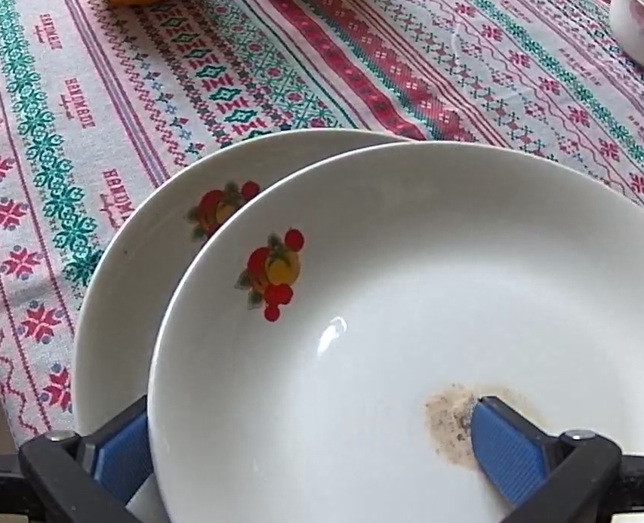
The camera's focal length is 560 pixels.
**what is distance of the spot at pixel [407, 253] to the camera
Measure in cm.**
17.9 cm

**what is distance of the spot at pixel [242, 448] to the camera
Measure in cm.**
14.0 cm

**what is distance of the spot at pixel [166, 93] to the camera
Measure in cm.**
26.1 cm

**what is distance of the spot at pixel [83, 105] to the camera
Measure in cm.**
24.7 cm

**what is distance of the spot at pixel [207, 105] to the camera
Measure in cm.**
26.1 cm

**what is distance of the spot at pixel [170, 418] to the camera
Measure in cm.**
12.9 cm

